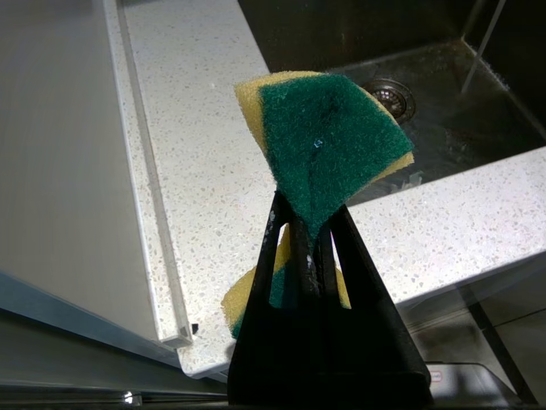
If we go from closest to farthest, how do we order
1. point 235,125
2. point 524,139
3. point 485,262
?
point 485,262
point 235,125
point 524,139

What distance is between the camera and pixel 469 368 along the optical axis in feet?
2.785

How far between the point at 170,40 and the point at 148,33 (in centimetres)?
3.5

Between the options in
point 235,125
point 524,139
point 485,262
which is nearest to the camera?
point 485,262

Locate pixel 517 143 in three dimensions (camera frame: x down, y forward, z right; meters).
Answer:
(-0.110, 0.662, 0.440)

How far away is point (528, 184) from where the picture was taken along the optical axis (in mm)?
356

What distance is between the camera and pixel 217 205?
361mm

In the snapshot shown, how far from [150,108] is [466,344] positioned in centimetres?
94.2

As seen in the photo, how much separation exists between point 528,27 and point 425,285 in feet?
2.019

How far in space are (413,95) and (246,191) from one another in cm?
50.8

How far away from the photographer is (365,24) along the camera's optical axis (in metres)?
0.689

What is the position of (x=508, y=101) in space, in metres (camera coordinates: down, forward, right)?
(-0.200, 0.710, 0.455)

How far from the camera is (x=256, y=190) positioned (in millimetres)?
367

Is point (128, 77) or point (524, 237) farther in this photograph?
point (128, 77)

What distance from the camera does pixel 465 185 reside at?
1.173 ft

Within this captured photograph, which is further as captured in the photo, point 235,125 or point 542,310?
point 542,310

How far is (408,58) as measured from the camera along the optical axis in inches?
30.04

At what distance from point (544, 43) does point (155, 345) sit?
0.770 m

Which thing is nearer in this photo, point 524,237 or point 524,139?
point 524,237

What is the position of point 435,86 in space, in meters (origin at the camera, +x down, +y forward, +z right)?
(-0.234, 0.734, 0.324)

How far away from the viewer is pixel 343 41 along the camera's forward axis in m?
0.703

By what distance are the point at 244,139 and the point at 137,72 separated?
173 millimetres

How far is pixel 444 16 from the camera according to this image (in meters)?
0.726
